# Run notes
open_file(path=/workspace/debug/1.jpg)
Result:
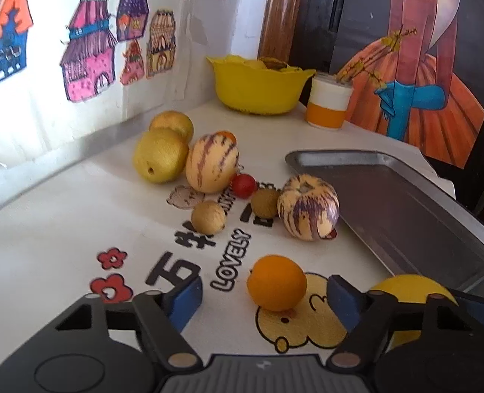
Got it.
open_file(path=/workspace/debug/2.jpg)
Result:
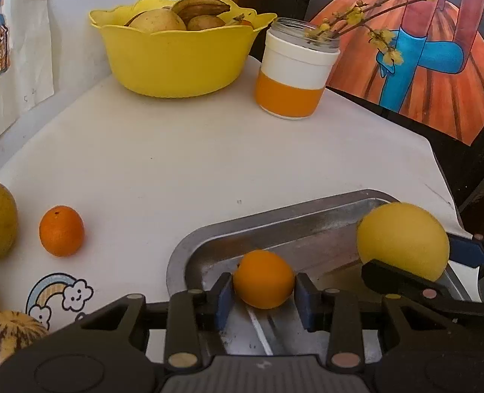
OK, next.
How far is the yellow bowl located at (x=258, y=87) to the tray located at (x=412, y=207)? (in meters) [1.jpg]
About 0.321 metres.
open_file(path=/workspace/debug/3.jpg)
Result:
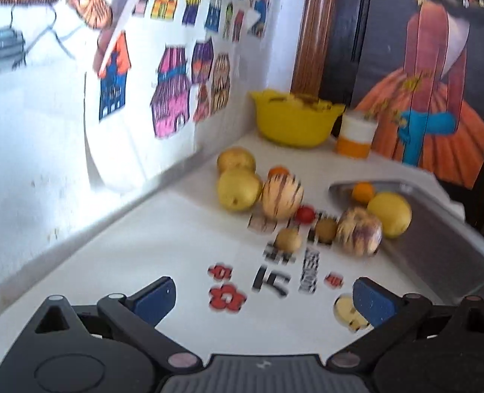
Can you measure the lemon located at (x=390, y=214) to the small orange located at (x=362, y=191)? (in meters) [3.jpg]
Somewhere around 0.087 metres.
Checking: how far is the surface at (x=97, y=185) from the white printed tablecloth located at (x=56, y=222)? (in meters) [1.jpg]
I'd say 0.063 metres.
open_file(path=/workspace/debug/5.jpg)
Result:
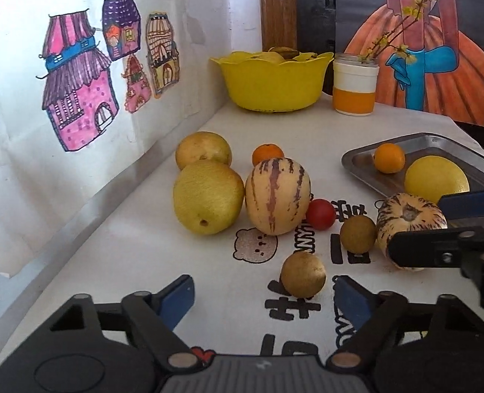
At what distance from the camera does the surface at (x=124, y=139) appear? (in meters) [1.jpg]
0.339 metres or so.
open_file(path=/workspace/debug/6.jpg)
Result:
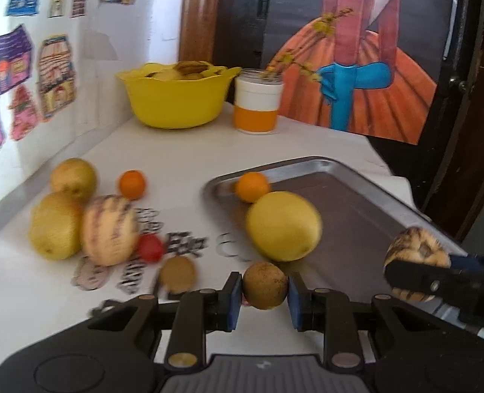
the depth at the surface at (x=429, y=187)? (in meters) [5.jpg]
0.186 metres or so.
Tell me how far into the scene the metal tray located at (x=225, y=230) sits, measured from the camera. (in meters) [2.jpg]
Looks like 0.179 metres.
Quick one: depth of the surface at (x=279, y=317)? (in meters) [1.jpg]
The depth is 0.155 metres.
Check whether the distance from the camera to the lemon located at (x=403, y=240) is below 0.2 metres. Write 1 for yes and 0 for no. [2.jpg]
1
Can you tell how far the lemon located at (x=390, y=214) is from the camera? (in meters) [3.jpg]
Maybe 0.304 metres.
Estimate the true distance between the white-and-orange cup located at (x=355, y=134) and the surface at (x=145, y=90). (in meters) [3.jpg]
Around 0.448 metres.
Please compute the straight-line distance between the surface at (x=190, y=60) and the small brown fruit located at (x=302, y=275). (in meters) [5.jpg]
0.346 metres
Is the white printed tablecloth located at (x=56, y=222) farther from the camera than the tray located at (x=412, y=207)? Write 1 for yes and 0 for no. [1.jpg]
0
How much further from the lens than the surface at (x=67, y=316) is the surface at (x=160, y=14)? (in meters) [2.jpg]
It's 0.084 metres deeper.
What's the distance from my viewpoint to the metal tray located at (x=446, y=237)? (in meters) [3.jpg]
Roughly 0.328 metres from the viewpoint.
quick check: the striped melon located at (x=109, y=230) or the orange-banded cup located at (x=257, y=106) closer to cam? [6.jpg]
The striped melon is closest.
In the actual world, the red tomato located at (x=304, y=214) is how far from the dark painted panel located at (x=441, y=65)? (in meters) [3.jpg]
Around 0.845 metres.
